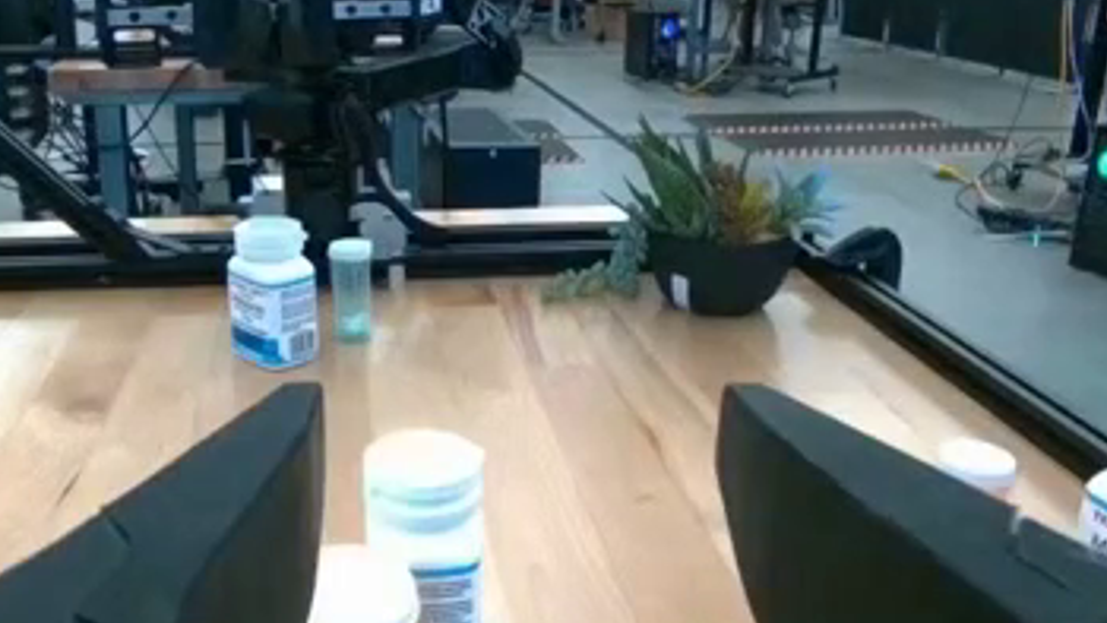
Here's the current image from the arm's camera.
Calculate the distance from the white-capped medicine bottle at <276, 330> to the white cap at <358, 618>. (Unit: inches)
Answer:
13.3
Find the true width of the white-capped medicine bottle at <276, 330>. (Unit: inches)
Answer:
2.0
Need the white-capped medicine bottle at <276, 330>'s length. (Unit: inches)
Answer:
3.6
